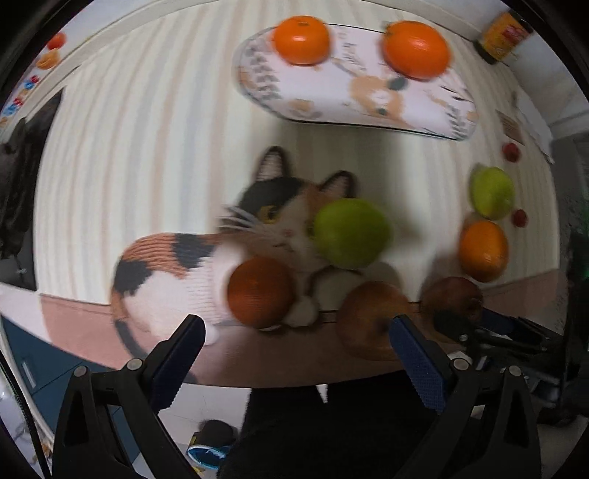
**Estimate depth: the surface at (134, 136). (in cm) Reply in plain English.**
Relative to the camera, the surface at (134, 136) sits at a depth of 18.3 centimetres.

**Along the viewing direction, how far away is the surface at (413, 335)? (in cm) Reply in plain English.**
The surface at (413, 335) sits 8.4 centimetres from the camera.

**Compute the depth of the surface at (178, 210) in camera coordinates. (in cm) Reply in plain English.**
Looking through the camera, the surface at (178, 210) is about 19.0 centimetres away.

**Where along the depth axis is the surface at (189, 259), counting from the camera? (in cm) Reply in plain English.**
The distance between the lens and the surface at (189, 259) is 19.2 centimetres.

